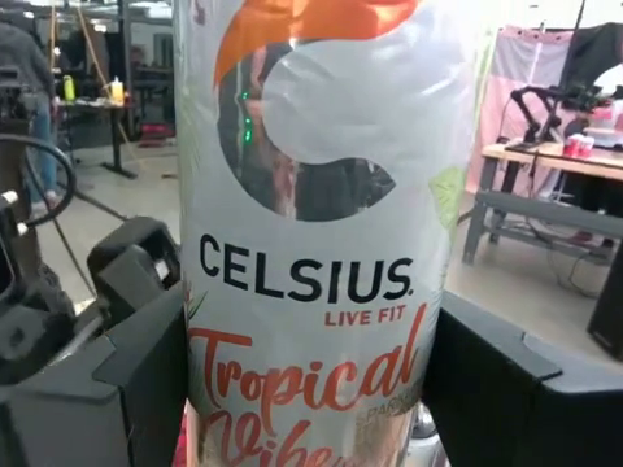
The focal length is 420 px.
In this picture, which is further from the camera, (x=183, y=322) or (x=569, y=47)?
(x=569, y=47)

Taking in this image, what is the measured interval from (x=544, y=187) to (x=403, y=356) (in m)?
3.493

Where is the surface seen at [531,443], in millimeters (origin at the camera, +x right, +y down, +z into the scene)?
(32, 31, 65)

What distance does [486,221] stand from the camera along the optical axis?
325.6 cm

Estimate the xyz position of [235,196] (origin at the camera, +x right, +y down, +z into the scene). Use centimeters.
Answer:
(-1.2, -0.6, 6.5)

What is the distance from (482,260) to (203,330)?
335.9cm

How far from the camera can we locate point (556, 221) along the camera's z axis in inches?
107.14

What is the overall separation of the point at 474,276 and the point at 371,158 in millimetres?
3081

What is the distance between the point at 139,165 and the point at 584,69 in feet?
14.825

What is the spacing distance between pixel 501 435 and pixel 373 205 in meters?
0.044

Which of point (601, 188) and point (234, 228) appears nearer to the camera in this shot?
point (234, 228)

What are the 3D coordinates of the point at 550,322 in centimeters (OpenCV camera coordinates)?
(132.5, 49.5, 247.6)

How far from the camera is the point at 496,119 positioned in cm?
417.0

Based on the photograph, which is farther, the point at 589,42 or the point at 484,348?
the point at 589,42

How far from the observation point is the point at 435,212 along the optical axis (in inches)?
2.78

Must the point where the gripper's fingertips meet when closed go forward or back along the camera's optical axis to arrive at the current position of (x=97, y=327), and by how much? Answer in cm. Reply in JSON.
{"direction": "forward", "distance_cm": 8.4}

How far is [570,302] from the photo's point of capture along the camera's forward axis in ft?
8.867

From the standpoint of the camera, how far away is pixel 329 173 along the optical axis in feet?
0.204

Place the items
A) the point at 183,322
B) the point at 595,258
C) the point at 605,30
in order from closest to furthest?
the point at 183,322 → the point at 595,258 → the point at 605,30

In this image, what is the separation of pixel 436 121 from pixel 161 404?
67 mm

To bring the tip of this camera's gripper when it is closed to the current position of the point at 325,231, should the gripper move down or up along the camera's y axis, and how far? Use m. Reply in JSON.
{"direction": "up", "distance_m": 0.018}

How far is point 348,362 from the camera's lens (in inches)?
2.89

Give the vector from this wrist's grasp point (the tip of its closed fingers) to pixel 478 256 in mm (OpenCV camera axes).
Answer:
(1227, 150, 3149)

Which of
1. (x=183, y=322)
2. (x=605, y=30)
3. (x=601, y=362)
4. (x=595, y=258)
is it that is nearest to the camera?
(x=183, y=322)

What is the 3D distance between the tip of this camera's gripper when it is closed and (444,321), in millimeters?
35

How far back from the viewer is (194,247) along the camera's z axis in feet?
0.238

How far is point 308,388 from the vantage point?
0.242 feet
